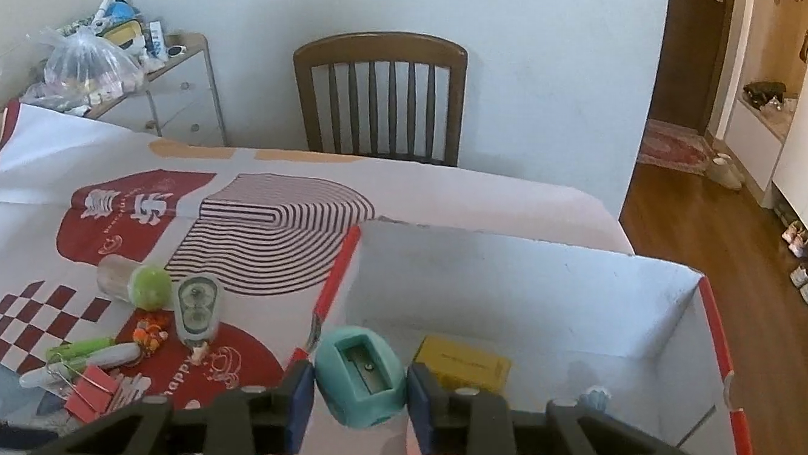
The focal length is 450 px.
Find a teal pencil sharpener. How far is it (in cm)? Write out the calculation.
Pixel: (359, 373)
Endpoints: (322, 394), (396, 356)
Size in the image = sqrt((396 - 322)^2 + (394 - 356)^2) = 83 px
Actual size: about 2.5 cm
Distance from the camera = focal length * actual size / size in the image = 450 * 2.5 / 83 = 13.6 cm
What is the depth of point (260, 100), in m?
1.295
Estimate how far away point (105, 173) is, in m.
0.650
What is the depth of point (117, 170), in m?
0.657
